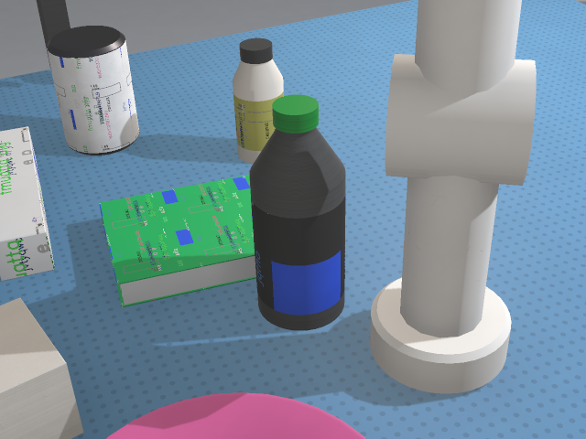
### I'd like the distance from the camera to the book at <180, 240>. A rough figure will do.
66 centimetres

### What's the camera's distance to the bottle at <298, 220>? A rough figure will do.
54 centimetres

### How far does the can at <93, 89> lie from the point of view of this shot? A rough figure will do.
78 centimetres

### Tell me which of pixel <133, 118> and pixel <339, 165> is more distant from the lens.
pixel <133, 118>

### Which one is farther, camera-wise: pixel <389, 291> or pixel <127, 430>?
pixel <389, 291>

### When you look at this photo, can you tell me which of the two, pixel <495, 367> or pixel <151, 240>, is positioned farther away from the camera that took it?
pixel <151, 240>

